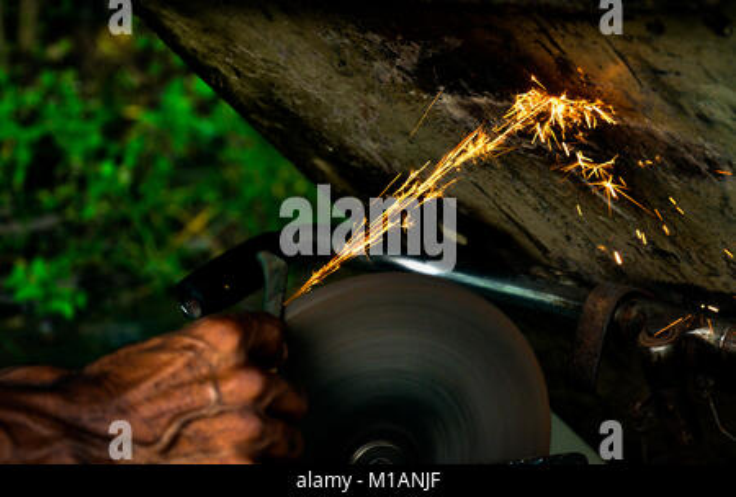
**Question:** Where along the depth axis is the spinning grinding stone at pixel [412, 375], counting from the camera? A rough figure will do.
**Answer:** 81 cm.

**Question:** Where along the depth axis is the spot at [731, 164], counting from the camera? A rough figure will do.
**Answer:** 71 cm.

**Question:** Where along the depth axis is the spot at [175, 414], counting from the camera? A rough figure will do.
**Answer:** 69 cm.

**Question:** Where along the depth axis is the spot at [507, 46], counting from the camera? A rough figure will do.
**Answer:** 73 cm.

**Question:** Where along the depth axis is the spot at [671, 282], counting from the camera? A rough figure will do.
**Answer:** 88 cm.

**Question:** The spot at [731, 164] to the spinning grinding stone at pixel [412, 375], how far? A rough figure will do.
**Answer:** 26 cm.

